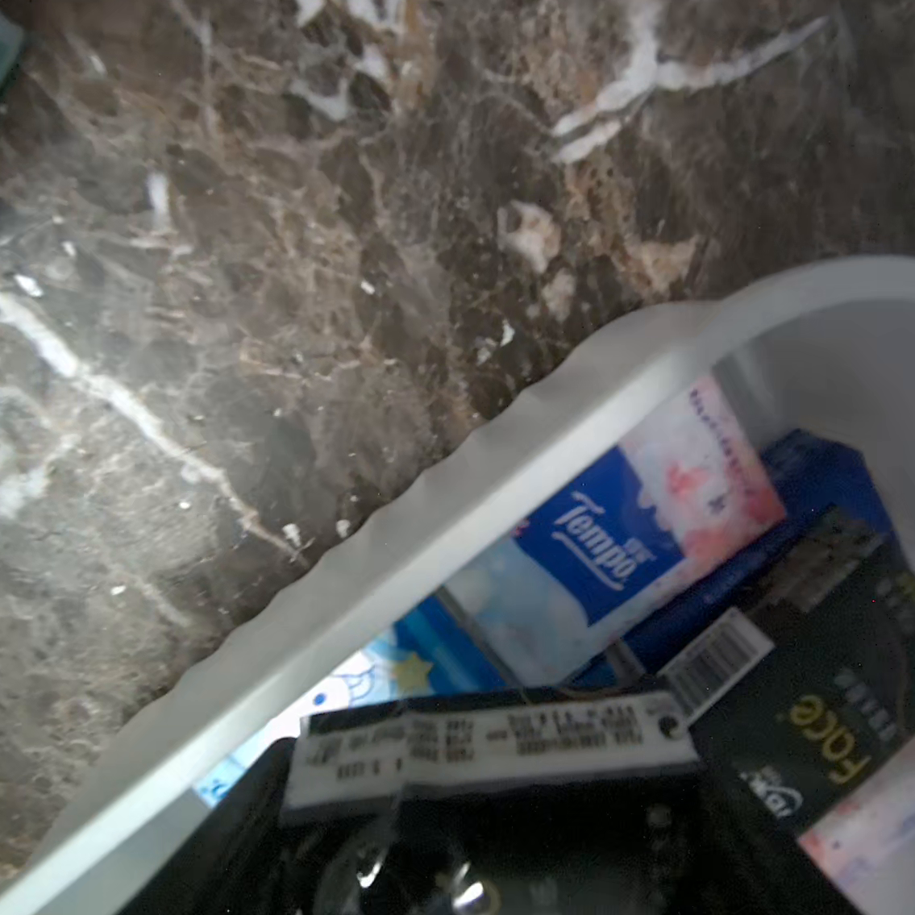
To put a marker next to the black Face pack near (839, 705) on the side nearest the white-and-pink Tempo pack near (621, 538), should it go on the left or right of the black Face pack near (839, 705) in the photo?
Left.
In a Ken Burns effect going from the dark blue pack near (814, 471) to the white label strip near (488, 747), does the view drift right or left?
Left.
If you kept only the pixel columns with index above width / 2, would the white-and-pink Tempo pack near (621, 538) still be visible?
Yes.
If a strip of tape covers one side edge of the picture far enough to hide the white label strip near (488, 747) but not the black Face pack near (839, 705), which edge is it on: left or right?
Left.
